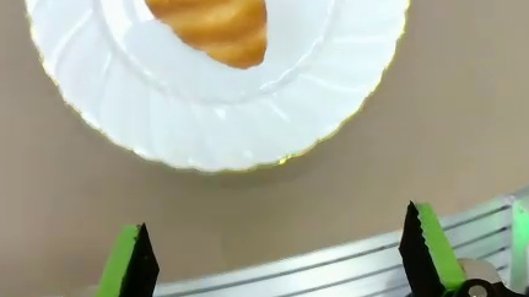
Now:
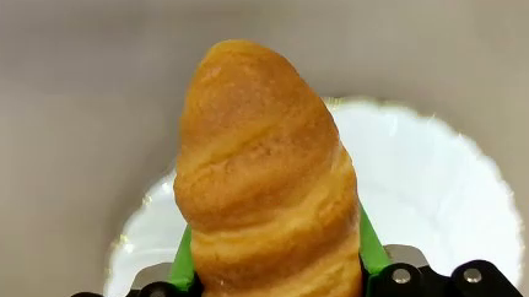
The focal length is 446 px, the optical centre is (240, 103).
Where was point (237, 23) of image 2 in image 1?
out of view
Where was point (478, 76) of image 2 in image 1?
out of view
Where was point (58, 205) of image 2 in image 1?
out of view
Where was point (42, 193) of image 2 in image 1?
out of view
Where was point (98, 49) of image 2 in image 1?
out of view
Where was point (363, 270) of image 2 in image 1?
on the gripper
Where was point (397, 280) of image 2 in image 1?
on the gripper
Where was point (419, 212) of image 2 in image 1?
out of view
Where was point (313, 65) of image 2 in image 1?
out of view
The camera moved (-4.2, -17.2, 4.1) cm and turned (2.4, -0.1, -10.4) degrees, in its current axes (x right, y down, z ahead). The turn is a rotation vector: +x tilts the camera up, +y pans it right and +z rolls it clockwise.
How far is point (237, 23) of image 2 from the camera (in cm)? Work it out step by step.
Same point in image 1: out of view, so can't triangulate
Depth by eye ≈ 18.8 cm
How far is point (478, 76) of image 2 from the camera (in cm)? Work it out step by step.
Same point in image 1: out of view, so can't triangulate
Depth by eye ≈ 19.8 cm
